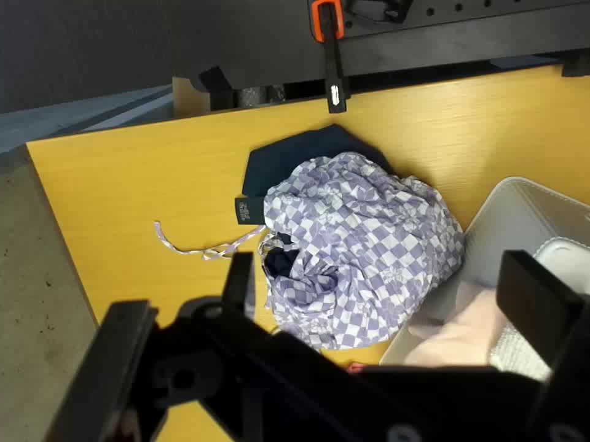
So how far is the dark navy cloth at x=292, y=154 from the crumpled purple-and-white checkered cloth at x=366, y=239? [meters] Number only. 0.156
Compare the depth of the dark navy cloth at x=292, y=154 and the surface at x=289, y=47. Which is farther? dark navy cloth at x=292, y=154
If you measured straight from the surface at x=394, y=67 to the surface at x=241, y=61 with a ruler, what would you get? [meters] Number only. 0.177
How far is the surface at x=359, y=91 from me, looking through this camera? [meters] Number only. 0.577
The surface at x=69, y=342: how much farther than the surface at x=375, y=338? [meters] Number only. 0.175
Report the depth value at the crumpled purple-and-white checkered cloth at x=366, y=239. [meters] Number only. 0.537
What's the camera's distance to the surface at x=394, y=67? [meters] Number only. 0.475
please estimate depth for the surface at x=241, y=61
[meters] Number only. 0.526
